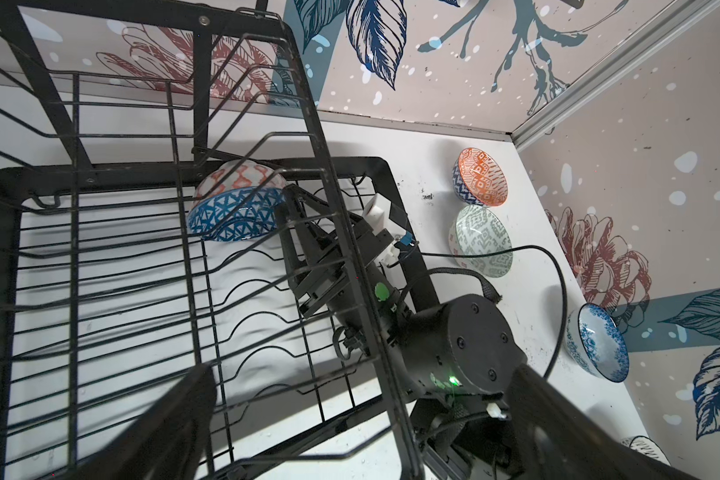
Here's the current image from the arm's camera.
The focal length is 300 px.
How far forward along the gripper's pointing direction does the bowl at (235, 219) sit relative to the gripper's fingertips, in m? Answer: 0.208 meters more.
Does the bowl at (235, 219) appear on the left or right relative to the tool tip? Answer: Going by the photo, left.
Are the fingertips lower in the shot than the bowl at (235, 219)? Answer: Yes.
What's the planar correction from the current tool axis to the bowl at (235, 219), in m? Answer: Move the gripper 0.124 meters left and 0.060 meters down.
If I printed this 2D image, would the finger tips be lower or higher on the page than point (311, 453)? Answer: The finger tips are higher in the 2D image.
